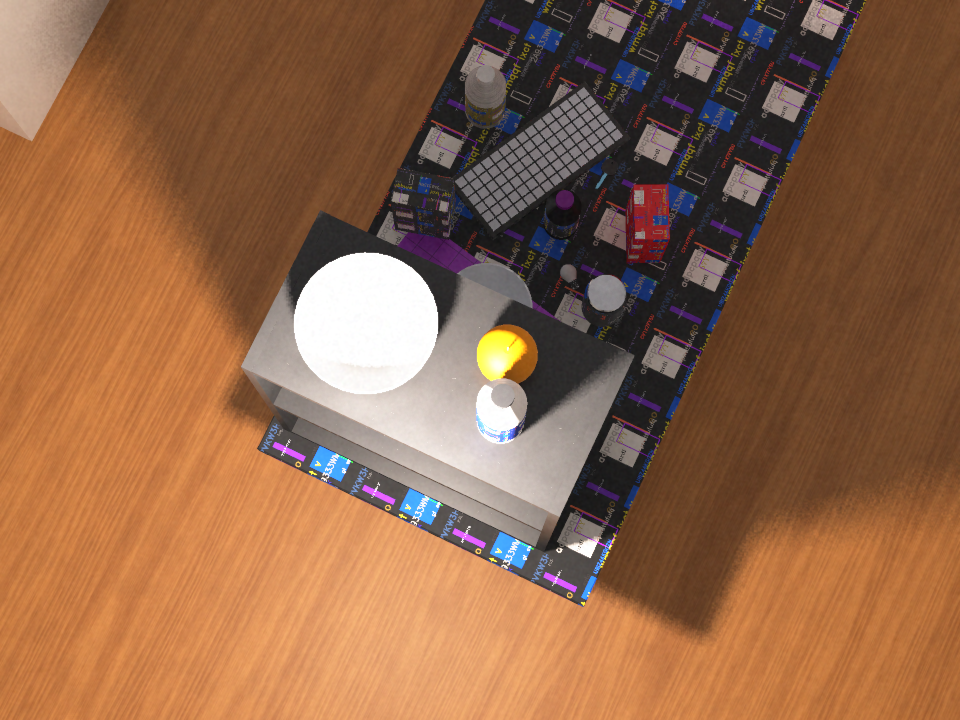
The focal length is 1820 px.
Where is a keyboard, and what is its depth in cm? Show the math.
Pixel: (539, 160)
Edges: (469, 210), (607, 109)
Apparent size = sqrt((607 - 469)**2 + (210 - 109)**2) = 171 px
Real size ~ 30.0 cm
Distance from the camera = focal length * real size / apparent size = 1820 * 30.0 / 171 = 319.3 cm
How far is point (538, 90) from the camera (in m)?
3.181
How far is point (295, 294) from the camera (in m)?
2.524
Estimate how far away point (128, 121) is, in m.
3.990
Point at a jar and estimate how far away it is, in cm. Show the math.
Pixel: (604, 300)
Edges: (585, 293), (623, 307)
Apparent size = sqrt((623 - 585)**2 + (307 - 293)**2) = 40 px
Real size ~ 6.8 cm
Distance from the camera = focal length * real size / apparent size = 1820 * 6.8 / 40 = 309.4 cm
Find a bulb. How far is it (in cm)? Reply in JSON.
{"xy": [569, 275], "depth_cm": 309.3}
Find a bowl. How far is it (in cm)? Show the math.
Pixel: (366, 323)
Edges: (294, 323), (437, 323)
Apparent size = 437 - 294 = 143 px
Real size ~ 19.4 cm
Distance from the camera = focal length * real size / apparent size = 1820 * 19.4 / 143 = 246.9 cm
